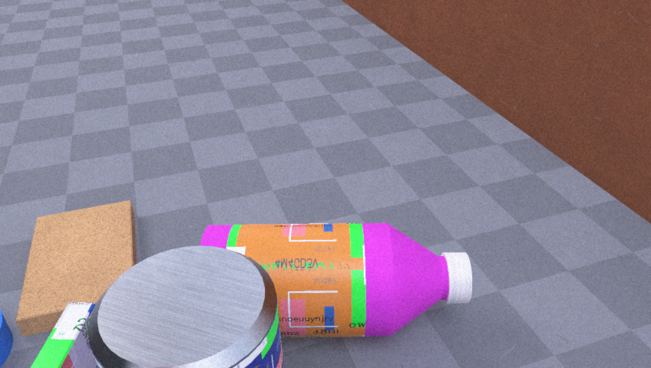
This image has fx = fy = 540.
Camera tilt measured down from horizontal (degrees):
34
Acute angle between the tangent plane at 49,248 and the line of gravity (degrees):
90
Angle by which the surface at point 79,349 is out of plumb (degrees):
0
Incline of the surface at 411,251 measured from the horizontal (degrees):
35
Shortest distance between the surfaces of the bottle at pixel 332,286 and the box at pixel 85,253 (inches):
2
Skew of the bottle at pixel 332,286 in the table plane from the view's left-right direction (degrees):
0
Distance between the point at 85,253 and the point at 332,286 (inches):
7
